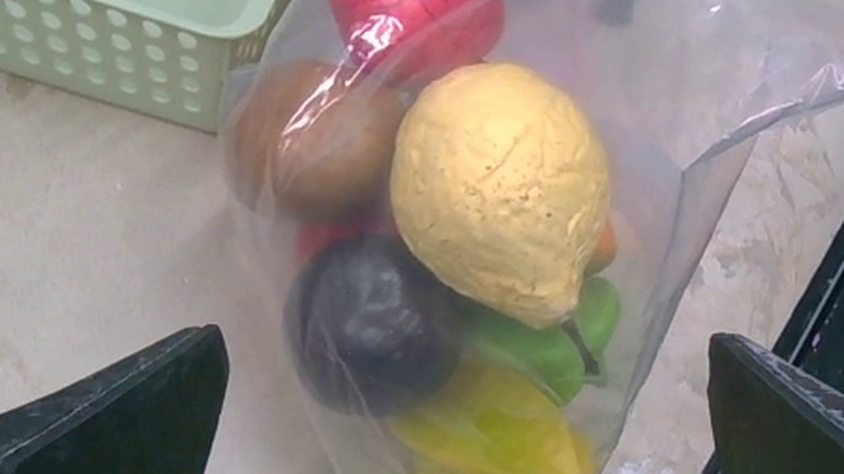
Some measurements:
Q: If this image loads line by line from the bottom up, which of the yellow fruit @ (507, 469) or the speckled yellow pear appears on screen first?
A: the yellow fruit
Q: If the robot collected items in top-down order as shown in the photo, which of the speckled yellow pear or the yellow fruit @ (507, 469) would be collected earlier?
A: the speckled yellow pear
